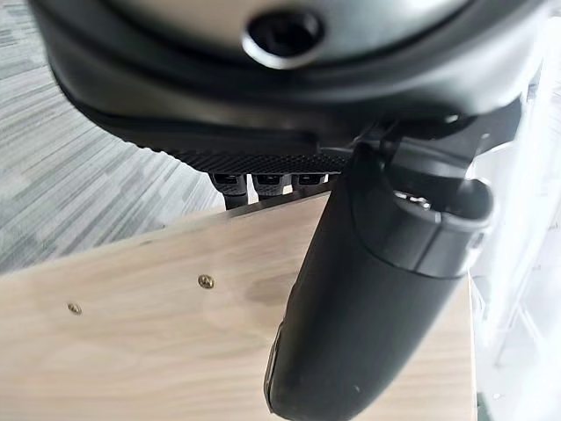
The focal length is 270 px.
1. Could you work out the distance between the spot at pixel <72, 191> and the spot at pixel <271, 286>, in meters? Just the number.
0.898
2. Could you work out the distance between the spot at pixel <393, 151> and the spot at pixel <304, 289>, in meters? Just the number.
0.038
3. Could you work out the distance between the spot at pixel <135, 330> and the spot at pixel <88, 310>, in meters? Just the number.
0.026
